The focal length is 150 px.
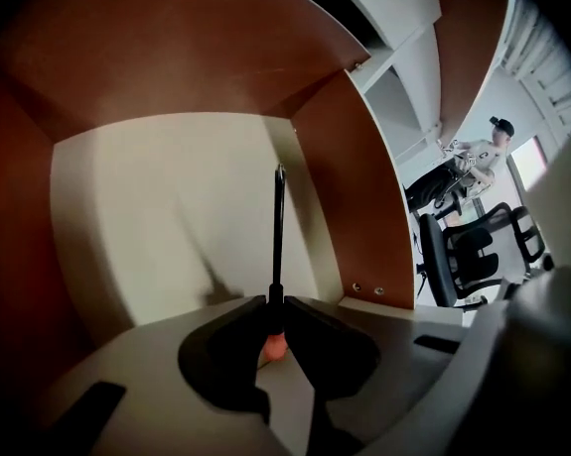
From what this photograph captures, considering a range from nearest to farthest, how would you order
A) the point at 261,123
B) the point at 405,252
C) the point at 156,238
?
the point at 156,238 < the point at 405,252 < the point at 261,123

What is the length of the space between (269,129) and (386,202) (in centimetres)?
15.5

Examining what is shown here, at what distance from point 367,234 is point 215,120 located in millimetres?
204

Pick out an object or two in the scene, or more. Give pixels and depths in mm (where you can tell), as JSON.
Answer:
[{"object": "orange handle", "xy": [273, 346]}, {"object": "open drawer", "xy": [167, 198], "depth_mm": 98}, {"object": "screwdriver", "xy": [278, 222]}, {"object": "person", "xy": [474, 159]}]

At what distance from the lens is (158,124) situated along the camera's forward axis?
0.09 m

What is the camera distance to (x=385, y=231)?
14.2 cm

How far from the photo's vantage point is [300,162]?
18.3cm

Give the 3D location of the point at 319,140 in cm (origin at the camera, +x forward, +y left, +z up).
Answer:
(16.2, -4.1, 10.4)

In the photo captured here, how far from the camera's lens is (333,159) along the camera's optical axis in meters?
0.16

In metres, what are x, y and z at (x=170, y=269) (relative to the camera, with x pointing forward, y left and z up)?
(0.095, 0.088, -0.032)

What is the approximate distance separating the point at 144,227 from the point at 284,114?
0.20 metres

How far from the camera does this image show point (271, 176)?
15.7cm

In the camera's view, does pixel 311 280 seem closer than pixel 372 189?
No

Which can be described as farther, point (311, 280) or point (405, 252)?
point (311, 280)

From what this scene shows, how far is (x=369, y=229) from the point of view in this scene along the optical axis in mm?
154

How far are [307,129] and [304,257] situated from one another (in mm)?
157

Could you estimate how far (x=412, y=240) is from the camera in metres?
0.13

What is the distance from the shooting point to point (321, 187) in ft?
0.60
